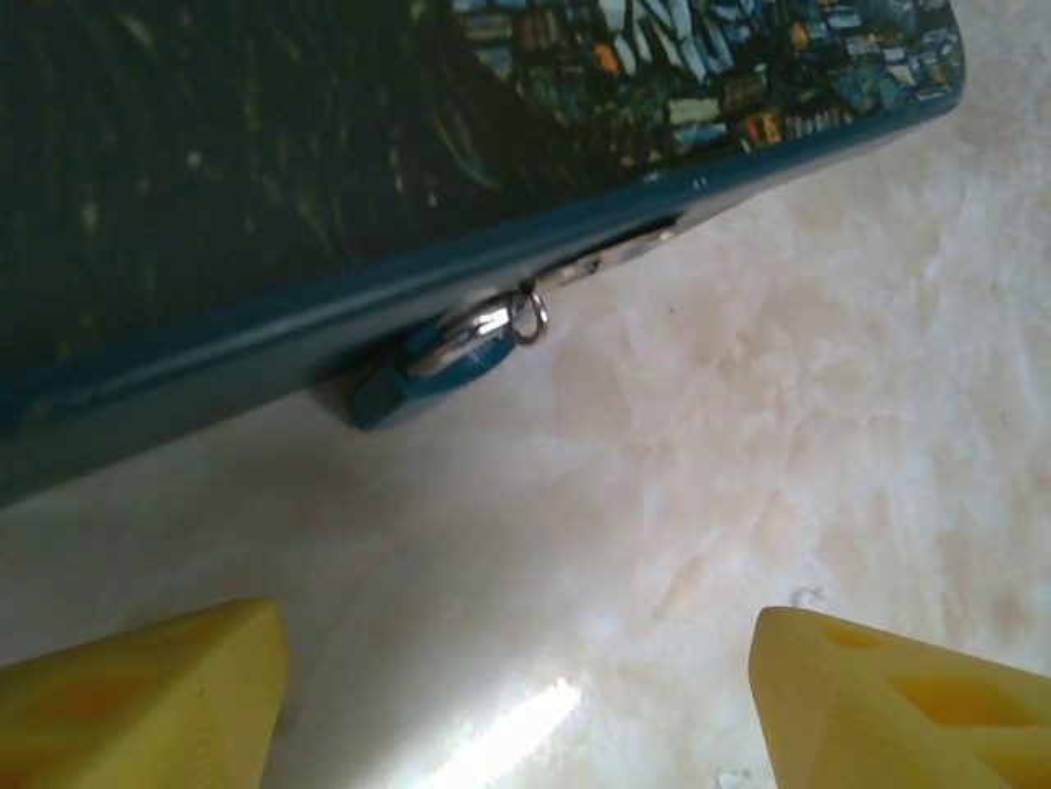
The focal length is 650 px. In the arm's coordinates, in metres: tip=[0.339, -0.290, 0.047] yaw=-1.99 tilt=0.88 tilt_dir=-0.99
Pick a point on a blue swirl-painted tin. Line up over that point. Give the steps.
Blue swirl-painted tin: at (298, 183)
Spot straight below the gripper: (427, 620)
Offset right in the picture ≈ -0.047 m
Offset up in the picture ≈ 0.034 m
Picture right, in the arm's axes = (cos(yaw), sin(yaw)) = (cos(-1.99), sin(-1.99)) = (-0.407, -0.913)
Picture up, in the arm's axes = (-sin(yaw), cos(yaw)) = (0.913, -0.407)
Move = offset right * picture right + offset up * picture up = -0.047 * (-0.407, -0.913) + 0.034 * (0.913, -0.407) = (0.050, 0.029) m
Goal = tip + move = (0.339, -0.290) + (0.050, 0.029) = (0.389, -0.261) m
Distance to move = sqrt(0.050^2 + 0.029^2) = 0.058 m
Lined up before moving (within 0.02 m)? 0.058 >= 0.02, so no
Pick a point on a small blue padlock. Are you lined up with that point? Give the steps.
Small blue padlock: at (398, 390)
Spot straight below the gripper: (427, 620)
Offset right in the picture ≈ -0.018 m
Offset up in the picture ≈ 0.036 m
Picture right, in the arm's axes = (cos(yaw), sin(yaw)) = (cos(-1.99), sin(-1.99)) = (-0.407, -0.913)
Picture up, in the arm's axes = (-sin(yaw), cos(yaw)) = (0.913, -0.407)
Move = offset right * picture right + offset up * picture up = -0.018 * (-0.407, -0.913) + 0.036 * (0.913, -0.407) = (0.040, 0.002) m
Goal = tip + move = (0.339, -0.290) + (0.040, 0.002) = (0.379, -0.288) m
Distance to move = sqrt(0.040^2 + 0.002^2) = 0.040 m
Lined up (within 0.02 m)? 0.040 >= 0.02, so no
